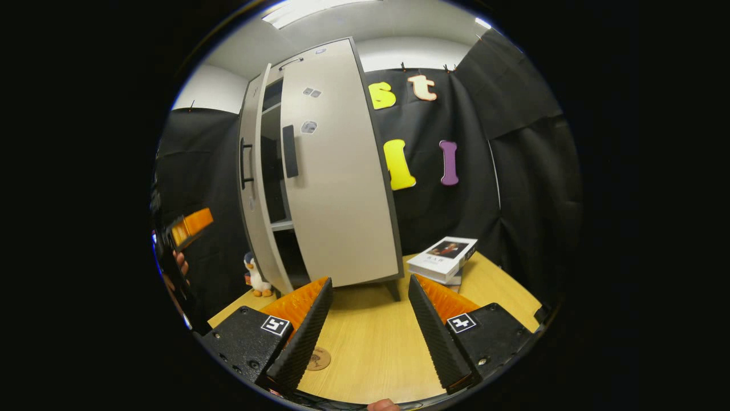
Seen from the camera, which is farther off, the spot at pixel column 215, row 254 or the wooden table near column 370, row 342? The spot at pixel column 215, row 254 lies farther out.
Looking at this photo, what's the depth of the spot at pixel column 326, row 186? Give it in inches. About 16 inches.
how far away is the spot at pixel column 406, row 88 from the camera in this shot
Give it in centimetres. About 92 centimetres.
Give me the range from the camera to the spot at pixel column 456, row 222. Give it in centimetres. Roughly 104 centimetres.
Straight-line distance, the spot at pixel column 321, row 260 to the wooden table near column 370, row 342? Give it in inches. Estimated: 11 inches.
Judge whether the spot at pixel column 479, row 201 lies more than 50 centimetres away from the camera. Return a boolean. True
